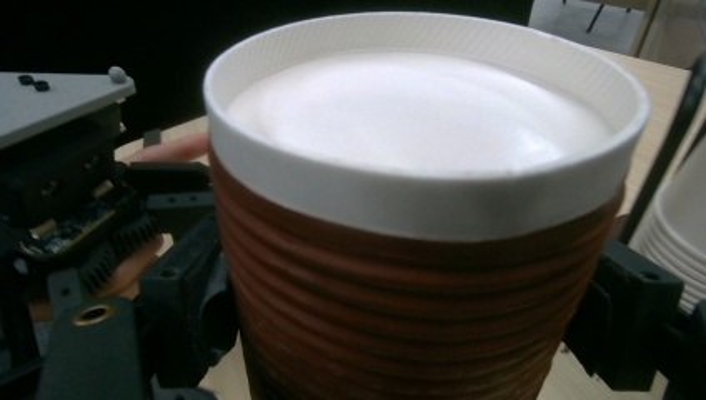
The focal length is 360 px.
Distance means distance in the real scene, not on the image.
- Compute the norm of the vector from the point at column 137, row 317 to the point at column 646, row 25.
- 189.7 cm
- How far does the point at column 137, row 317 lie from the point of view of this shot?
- 6.3 cm
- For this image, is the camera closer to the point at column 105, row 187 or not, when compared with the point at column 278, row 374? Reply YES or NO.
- NO
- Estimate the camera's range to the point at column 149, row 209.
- 16.8 cm
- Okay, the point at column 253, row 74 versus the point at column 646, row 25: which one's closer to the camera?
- the point at column 253, row 74
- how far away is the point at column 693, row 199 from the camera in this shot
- 16.7 cm
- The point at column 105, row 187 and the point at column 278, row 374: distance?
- 13.5 cm
